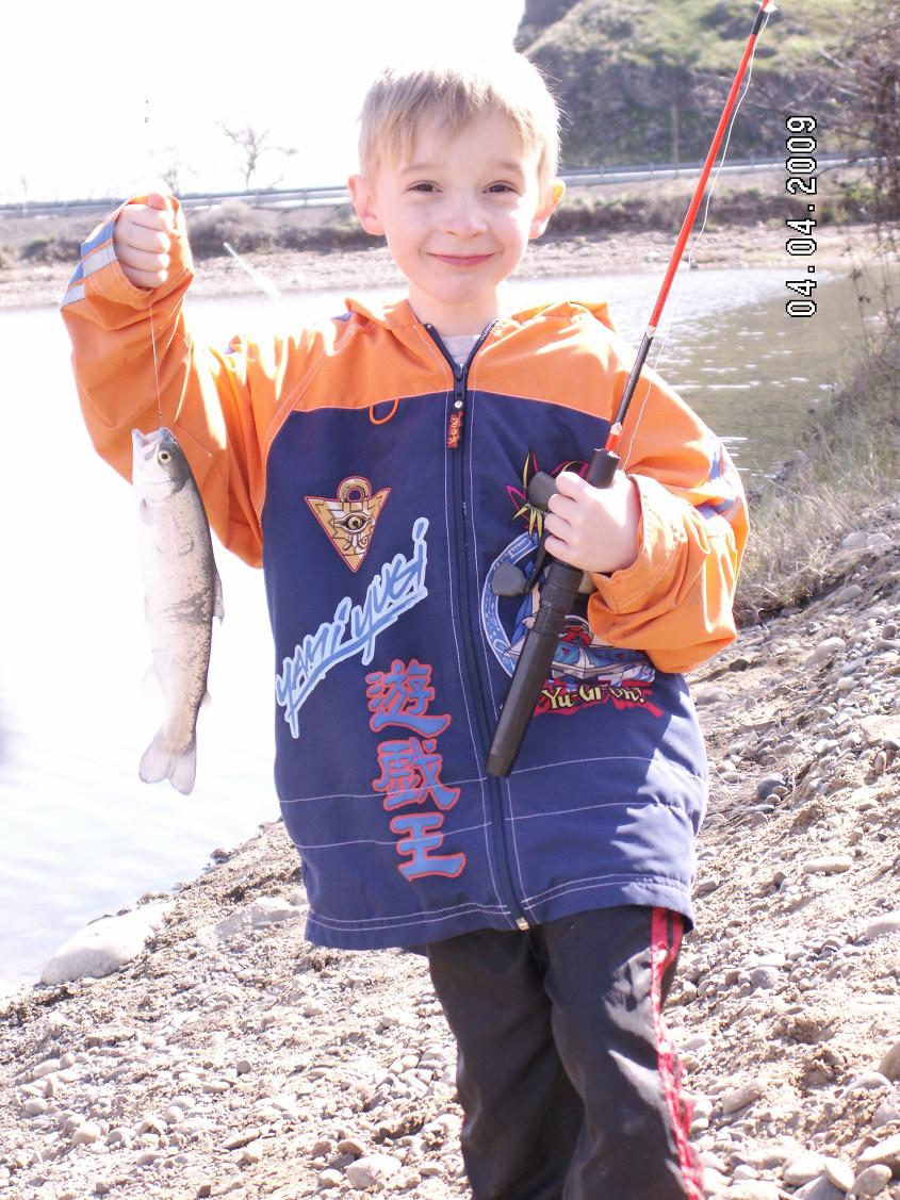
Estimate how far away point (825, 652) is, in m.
5.984
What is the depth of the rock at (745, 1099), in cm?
287.1
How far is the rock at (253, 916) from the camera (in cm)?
540.2
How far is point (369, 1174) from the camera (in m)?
3.221
